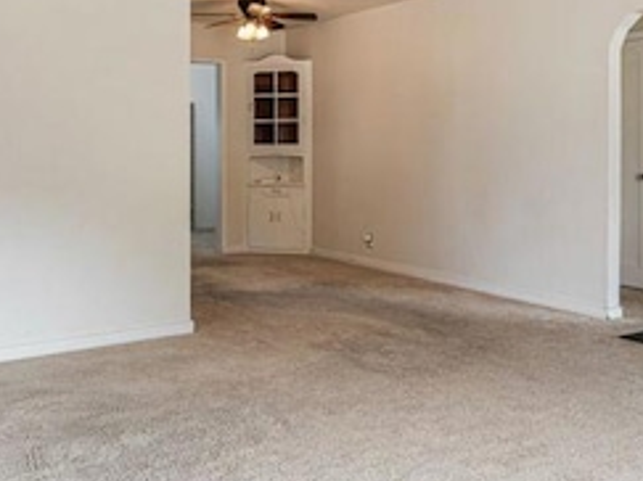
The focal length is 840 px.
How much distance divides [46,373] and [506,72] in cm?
359

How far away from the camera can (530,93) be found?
18.4 feet

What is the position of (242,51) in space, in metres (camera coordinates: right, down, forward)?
(-0.79, -1.91, 8.24)

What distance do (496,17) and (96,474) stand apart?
4263 millimetres

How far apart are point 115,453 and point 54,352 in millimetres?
1518

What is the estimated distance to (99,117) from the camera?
175 inches

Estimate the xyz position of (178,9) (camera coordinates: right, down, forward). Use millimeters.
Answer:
(-802, -1311, 4615)

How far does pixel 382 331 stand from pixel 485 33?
2.40 meters

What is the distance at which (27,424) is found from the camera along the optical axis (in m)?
3.34

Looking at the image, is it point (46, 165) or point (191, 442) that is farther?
point (46, 165)

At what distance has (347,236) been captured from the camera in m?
7.66

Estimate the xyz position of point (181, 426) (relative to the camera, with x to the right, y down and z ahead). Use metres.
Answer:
(-0.53, 0.70, 3.31)

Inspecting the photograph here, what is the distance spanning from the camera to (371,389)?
3760 mm

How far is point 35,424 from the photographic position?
132 inches

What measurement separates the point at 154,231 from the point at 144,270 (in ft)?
0.74

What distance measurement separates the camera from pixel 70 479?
9.24 feet

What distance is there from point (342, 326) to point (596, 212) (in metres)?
1.74

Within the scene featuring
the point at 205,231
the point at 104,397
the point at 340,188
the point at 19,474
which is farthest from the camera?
the point at 205,231

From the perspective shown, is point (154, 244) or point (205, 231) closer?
point (154, 244)

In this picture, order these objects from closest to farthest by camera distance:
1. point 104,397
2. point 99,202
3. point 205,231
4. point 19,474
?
1. point 19,474
2. point 104,397
3. point 99,202
4. point 205,231

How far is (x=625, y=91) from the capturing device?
20.9 ft

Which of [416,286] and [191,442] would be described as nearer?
[191,442]

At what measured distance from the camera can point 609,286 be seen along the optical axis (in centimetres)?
523
